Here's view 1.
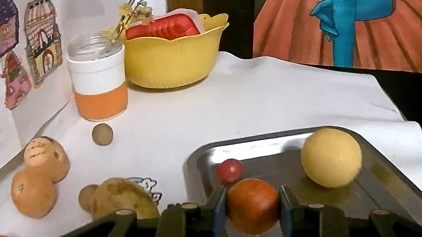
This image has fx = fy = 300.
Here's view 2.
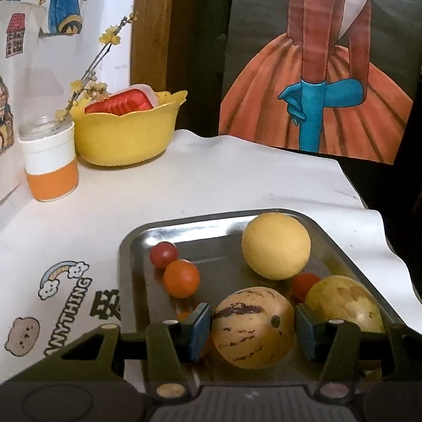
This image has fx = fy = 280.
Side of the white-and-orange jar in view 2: left.
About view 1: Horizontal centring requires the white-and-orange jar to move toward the right.
